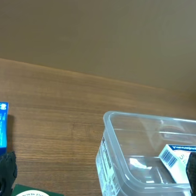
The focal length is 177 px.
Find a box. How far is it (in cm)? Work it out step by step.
Pixel: (176, 158)
Edges: (170, 174), (188, 145)
Size in pixels = √((188 - 170)² + (174 - 145)²) = 34 px
Physical size ≈ 6.5 cm
Distance = focal length × physical size / size in pixels = 177 × 6.5 / 34 = 33.8 cm
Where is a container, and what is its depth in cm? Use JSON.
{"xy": [108, 147], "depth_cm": 23.5}
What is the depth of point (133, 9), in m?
0.541
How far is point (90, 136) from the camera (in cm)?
36.8
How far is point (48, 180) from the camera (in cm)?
26.1
